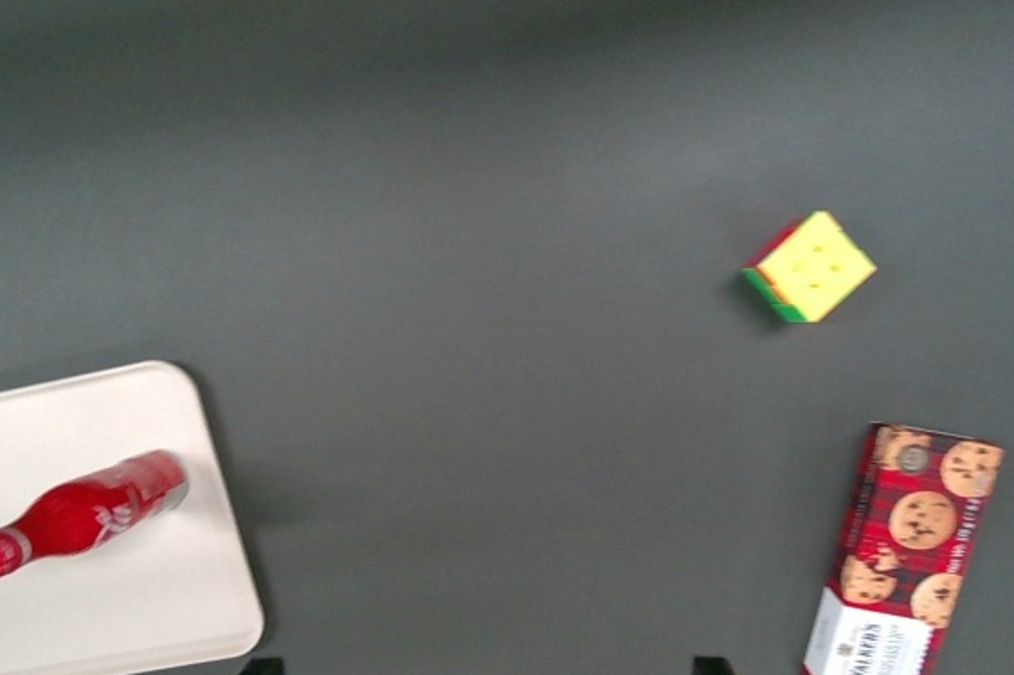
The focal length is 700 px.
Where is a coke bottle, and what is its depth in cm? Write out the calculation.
Pixel: (69, 517)
Edge pixels: (58, 485), (87, 550)
Size in pixels = sqrt((87 - 58)^2 + (550 - 485)^2) = 71 px
Actual size ≈ 5.1 cm
Depth = focal length * actual size / size in pixels = 700 * 5.1 / 71 = 50.3 cm
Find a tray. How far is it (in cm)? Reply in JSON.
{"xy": [119, 611], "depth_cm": 61.9}
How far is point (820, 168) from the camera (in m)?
0.526
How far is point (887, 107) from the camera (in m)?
0.516
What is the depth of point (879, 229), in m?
0.532
